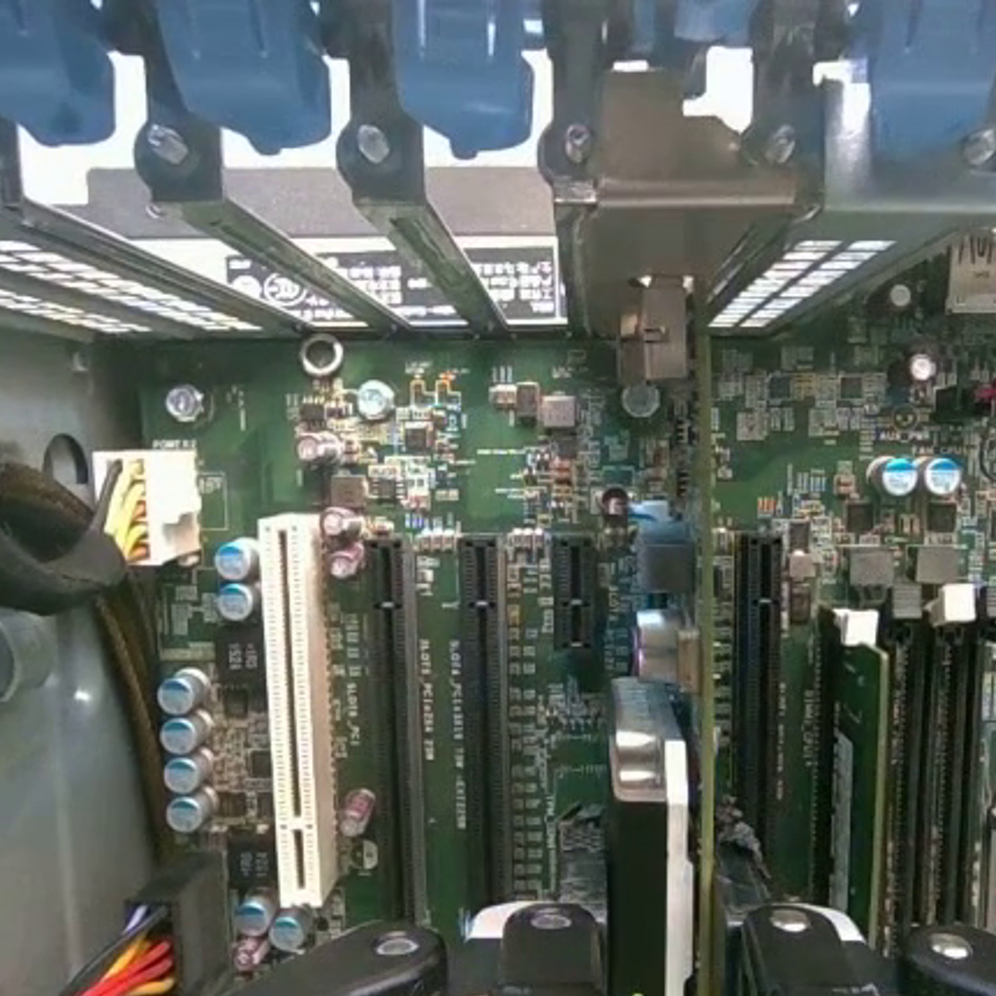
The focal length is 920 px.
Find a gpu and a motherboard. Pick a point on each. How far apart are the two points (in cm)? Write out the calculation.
Gpu: pixel (649, 811), depth ≈ 13.1 cm
Motherboard: pixel (566, 496), depth ≈ 20.4 cm
Difference across the image ≈ 5.3 cm
Depth difference = 20.4 - 13.1 = 7.3 cm
Total distance = sqrt(difference across the image^2 + depth difference^2) = sqrt(5.3^2 + 7.3^2) = 9.0 cm
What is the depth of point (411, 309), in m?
0.18
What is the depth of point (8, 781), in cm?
16.6
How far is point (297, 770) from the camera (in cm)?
19.9
